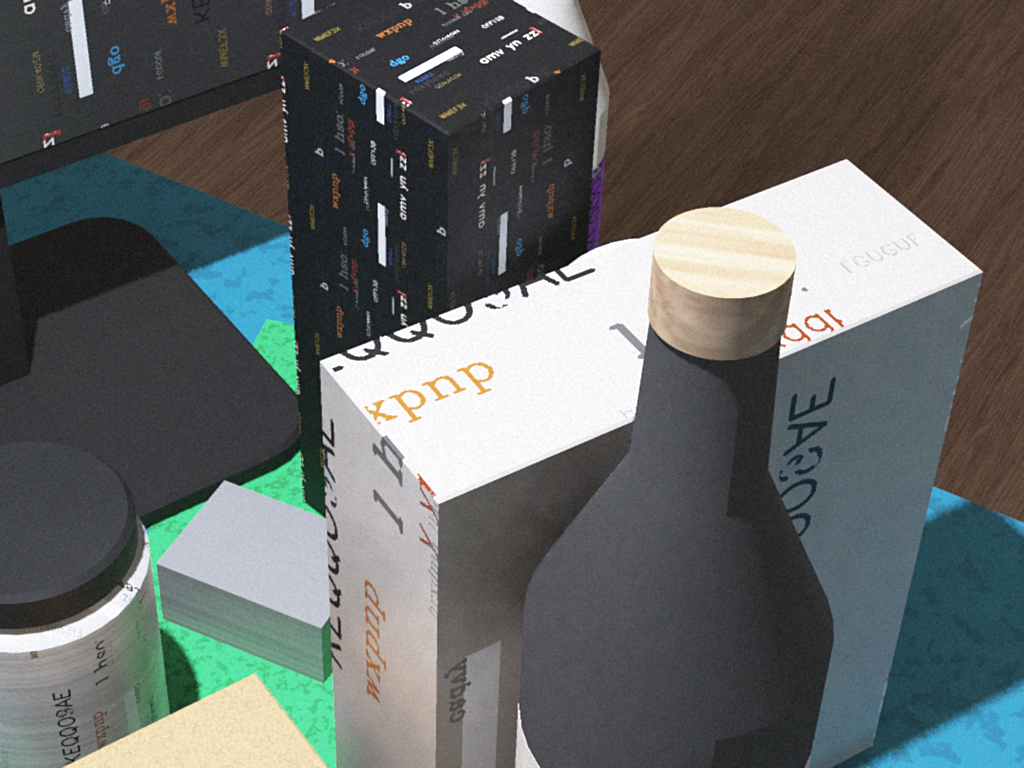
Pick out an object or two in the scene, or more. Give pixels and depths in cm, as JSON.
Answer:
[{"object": "bottle", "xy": [686, 543], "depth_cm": 48.0}]

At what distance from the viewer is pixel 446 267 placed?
662 millimetres

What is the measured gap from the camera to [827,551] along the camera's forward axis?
63.3 cm

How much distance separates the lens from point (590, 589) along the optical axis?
497mm

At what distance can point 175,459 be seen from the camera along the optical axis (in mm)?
808

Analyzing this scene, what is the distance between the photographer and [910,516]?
64.8 cm

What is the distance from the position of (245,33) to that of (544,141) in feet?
0.571

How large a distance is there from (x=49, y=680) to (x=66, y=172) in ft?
1.210

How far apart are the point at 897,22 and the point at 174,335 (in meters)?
1.946

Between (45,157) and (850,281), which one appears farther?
(45,157)

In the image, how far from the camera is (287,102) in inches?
26.84

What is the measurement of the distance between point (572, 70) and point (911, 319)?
141 millimetres

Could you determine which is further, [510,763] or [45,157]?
[45,157]

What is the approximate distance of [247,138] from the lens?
243.6 cm

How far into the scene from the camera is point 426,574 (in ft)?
1.772

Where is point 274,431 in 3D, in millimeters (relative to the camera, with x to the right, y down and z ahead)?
(-91, 18, 821)

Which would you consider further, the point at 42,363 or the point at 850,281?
the point at 42,363

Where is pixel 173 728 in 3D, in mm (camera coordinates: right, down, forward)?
(-100, 102, 632)
